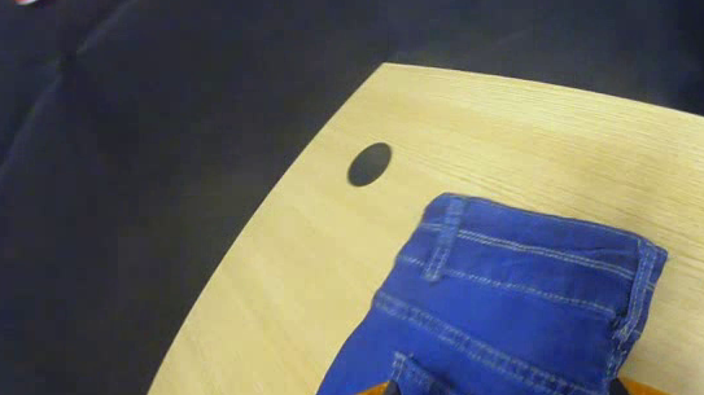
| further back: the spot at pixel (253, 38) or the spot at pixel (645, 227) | The spot at pixel (253, 38) |
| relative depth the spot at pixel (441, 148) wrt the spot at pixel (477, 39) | -12.2 cm |
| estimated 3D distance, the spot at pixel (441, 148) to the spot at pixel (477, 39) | 23.0 cm |
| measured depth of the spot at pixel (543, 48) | 42.8 cm |
